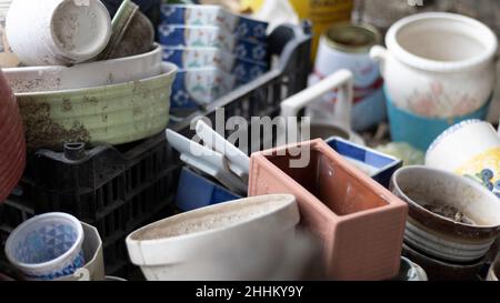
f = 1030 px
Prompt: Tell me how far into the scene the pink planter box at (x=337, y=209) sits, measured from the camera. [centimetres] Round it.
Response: 140 cm

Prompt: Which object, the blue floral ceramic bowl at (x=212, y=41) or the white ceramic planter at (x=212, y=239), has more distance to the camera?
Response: the blue floral ceramic bowl

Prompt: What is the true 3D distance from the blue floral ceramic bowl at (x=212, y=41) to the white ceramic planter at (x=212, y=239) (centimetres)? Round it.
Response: 60 cm

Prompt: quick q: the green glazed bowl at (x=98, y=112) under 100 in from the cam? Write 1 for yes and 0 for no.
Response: 1

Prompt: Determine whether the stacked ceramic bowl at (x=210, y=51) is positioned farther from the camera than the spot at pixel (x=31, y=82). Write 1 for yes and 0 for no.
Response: 1

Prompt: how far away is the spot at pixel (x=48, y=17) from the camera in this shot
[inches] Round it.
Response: 54 in

